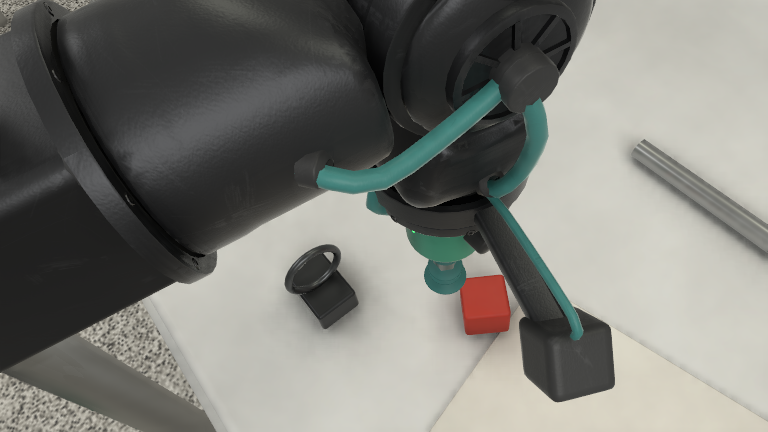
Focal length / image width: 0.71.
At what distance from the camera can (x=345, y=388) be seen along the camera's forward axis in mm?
416

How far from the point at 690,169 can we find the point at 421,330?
0.924 feet

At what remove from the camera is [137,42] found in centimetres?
12.3

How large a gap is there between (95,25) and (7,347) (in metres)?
0.091

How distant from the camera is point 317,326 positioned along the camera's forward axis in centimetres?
44.4

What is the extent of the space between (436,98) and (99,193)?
84mm

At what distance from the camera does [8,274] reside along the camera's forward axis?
0.130 metres

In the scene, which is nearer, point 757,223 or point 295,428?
point 295,428

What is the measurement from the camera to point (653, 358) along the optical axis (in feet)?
1.325

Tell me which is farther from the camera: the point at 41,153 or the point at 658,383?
the point at 658,383

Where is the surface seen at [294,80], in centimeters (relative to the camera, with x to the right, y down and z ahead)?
(-2.0, -3.1, 12.6)

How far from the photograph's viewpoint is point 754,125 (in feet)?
1.666

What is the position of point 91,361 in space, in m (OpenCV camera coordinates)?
(-0.270, 0.134, 0.508)

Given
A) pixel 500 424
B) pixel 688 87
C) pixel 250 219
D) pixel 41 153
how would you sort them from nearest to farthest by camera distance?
pixel 41 153 < pixel 250 219 < pixel 500 424 < pixel 688 87

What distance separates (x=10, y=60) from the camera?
0.136 meters

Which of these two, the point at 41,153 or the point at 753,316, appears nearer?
the point at 41,153

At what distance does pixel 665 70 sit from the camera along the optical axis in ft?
1.815

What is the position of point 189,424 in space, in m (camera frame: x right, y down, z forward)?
(-0.248, 0.266, 0.702)

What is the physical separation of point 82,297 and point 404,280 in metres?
0.327

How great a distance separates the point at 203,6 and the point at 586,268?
0.395 meters

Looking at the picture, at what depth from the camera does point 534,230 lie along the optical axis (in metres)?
0.472

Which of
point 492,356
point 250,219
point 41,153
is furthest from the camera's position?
point 492,356

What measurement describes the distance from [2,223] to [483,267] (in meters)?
0.380
